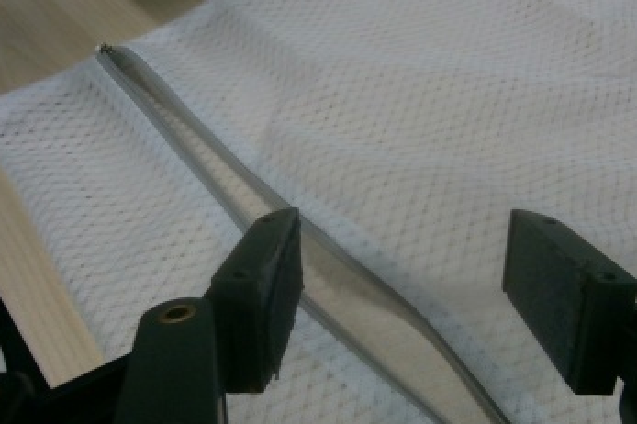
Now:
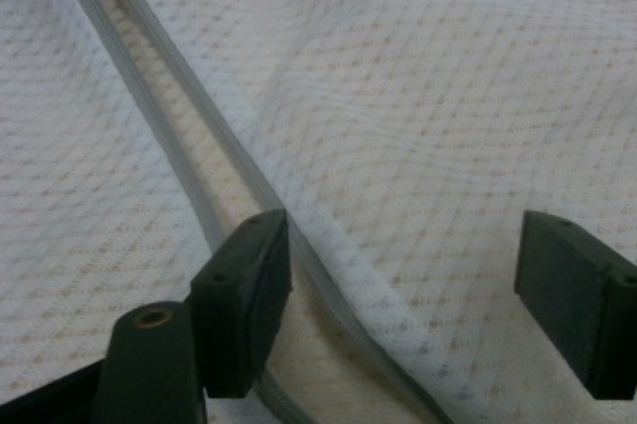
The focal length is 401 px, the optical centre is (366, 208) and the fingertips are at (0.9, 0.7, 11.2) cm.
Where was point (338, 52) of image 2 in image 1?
[305, 106]
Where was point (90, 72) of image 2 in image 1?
[139, 137]
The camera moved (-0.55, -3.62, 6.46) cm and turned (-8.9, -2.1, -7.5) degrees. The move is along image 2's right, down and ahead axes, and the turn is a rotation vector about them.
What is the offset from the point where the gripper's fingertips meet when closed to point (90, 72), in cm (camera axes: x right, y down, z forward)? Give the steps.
Match in image 1: (139, 137)
Lens distortion: small
With the camera's turn undone = (139, 137) rotated by (8.9, 2.1, 7.5) degrees = (164, 43)
Shift in x = 164 - 90 = 74 px
Pixels from centre = 164 - 366 = -202 px
Depth = (focal length · move right - pixels from centre · move ahead) / shift = (401 · (-0.55) - (-202) · 6.46) / 74 = (-220.55 - (-1304.92)) / 74 = 1084.37 / 74 = 14.7 cm
Right of the camera ≈ -10.3 cm
Down from the camera ≈ -5.0 cm
Offset = (right, down, depth) - fingertips = (-10.3, -5.0, 14.7) - (0.9, 0.7, 11.2) = (-11.2, -5.7, 3.5) cm
Between the fingers? no
